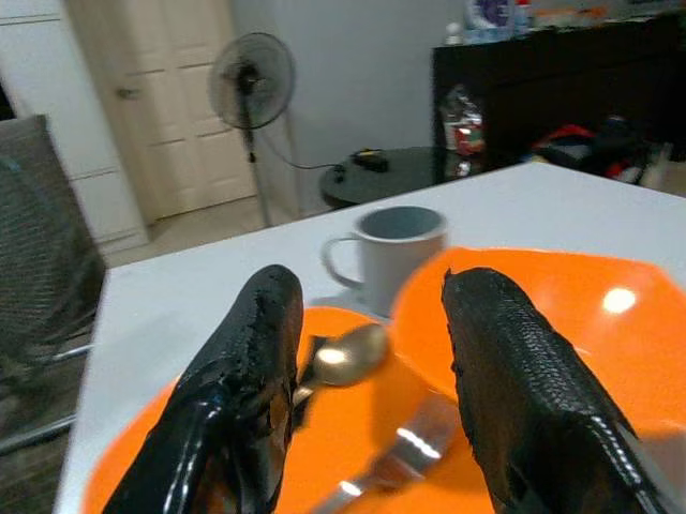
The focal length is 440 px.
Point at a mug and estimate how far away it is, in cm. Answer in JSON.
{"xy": [394, 258], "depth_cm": 35.6}
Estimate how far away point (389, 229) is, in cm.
40.7
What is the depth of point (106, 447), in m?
0.299
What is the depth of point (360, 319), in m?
0.360
